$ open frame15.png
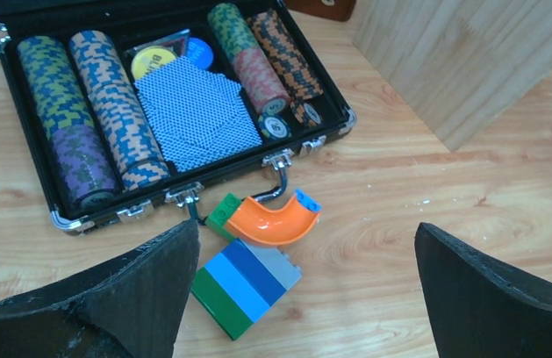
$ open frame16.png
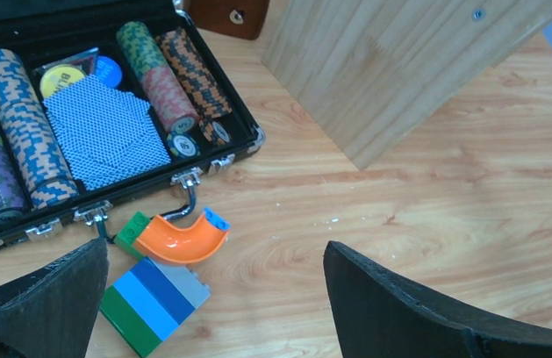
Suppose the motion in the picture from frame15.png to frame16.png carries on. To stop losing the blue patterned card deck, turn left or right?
left

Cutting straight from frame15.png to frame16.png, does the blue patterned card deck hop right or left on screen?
left

